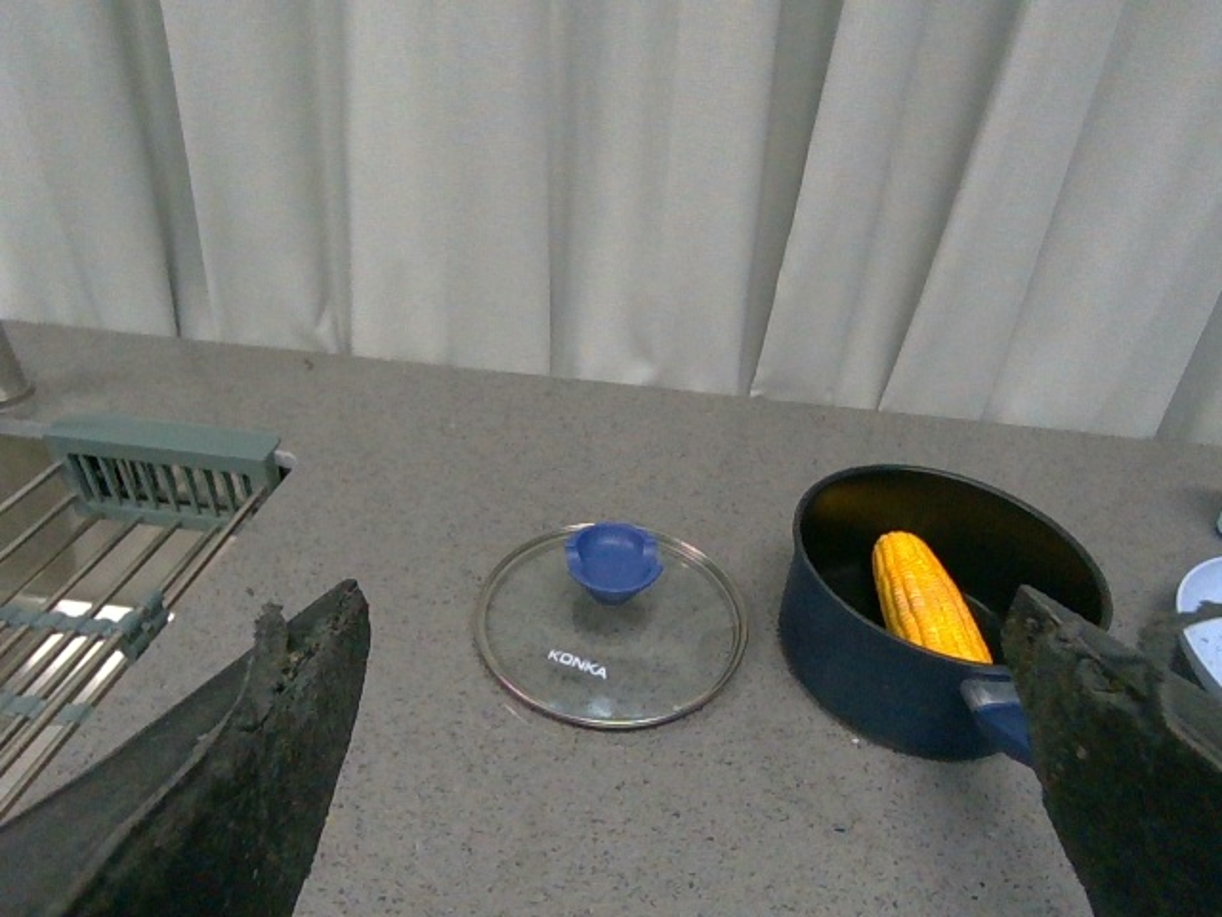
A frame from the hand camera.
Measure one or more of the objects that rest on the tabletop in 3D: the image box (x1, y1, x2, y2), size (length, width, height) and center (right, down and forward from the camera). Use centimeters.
- glass pot lid: [475, 523, 747, 730], [16.4, 15.6, 5.4], [0.2, 8.1, 46.4] cm

